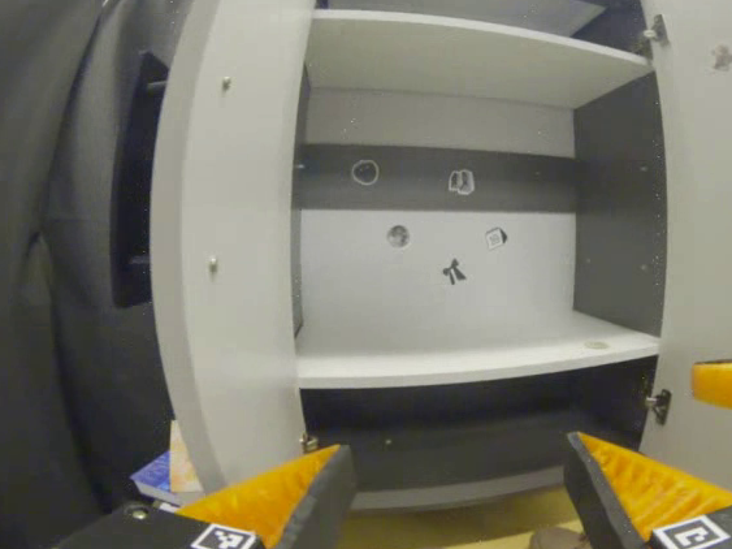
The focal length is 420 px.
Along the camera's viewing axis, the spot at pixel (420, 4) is 626 millimeters out.
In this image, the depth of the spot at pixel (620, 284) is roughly 570 millimeters.
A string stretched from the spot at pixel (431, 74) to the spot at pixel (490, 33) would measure 152 millimeters.
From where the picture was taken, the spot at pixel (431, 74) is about 591 millimeters away.
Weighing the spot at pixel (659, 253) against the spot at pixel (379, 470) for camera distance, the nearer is the spot at pixel (659, 253).
